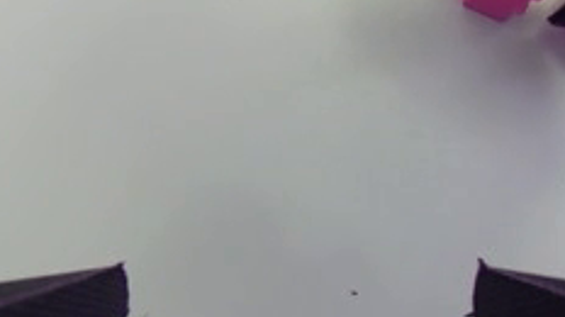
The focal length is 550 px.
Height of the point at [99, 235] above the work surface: 0.0 cm
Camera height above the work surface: 19.4 cm
